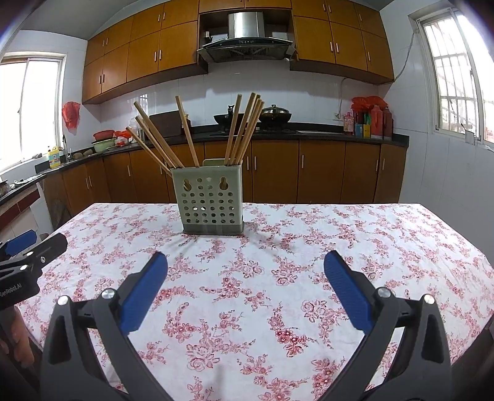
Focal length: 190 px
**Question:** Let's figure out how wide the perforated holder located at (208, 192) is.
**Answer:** Close to 0.129 meters.

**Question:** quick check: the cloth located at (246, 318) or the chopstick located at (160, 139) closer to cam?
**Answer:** The cloth is closer.

